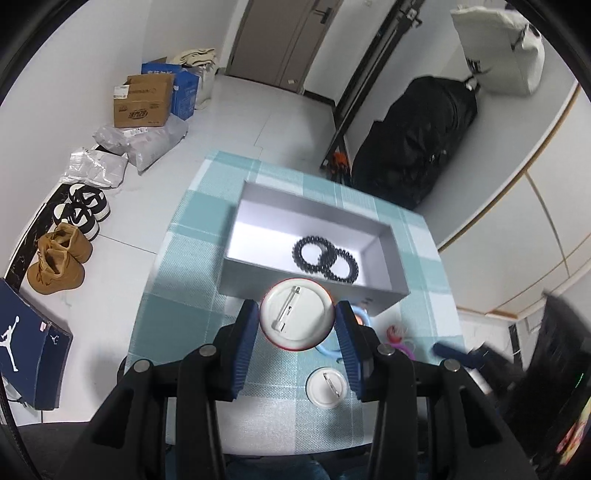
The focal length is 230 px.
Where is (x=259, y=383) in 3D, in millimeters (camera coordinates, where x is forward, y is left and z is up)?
(170, 31, -114)

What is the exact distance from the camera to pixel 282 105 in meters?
1.65

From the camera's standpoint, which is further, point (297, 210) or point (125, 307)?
point (125, 307)

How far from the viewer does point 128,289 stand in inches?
20.91

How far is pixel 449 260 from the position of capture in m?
0.53

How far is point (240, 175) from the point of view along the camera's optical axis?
0.31m

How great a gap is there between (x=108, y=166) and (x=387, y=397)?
40.67 inches

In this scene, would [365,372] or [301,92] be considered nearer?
[365,372]

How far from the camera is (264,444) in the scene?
0.452ft

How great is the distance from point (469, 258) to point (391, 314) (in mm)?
451

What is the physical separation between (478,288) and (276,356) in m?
0.85

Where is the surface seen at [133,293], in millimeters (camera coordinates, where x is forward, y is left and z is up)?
(532, 471, -122)

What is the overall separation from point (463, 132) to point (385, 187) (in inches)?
10.49

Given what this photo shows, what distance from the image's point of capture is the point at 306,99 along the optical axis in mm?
1990

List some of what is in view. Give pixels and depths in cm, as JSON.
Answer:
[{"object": "grey box", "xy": [271, 273], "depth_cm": 17.2}, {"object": "round pin badge", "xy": [296, 314], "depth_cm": 11.9}, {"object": "black bag", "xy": [417, 140], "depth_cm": 42.4}, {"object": "checked tablecloth", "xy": [185, 314], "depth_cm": 18.1}]

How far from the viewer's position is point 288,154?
3.877 feet

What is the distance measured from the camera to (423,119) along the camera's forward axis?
396 millimetres
